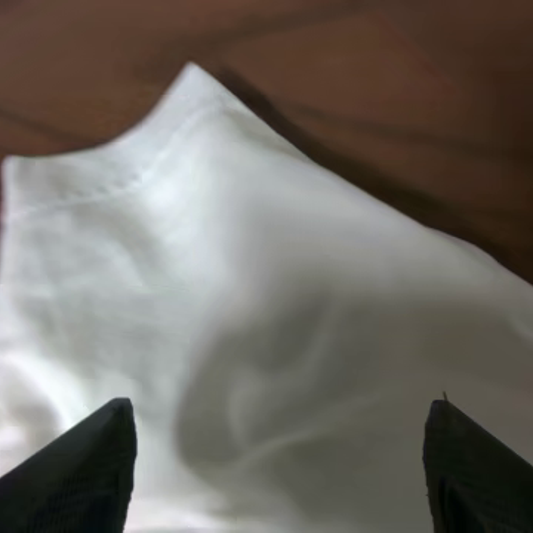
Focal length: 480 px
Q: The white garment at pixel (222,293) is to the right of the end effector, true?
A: No.
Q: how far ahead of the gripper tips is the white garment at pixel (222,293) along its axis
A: 5.0 centimetres.
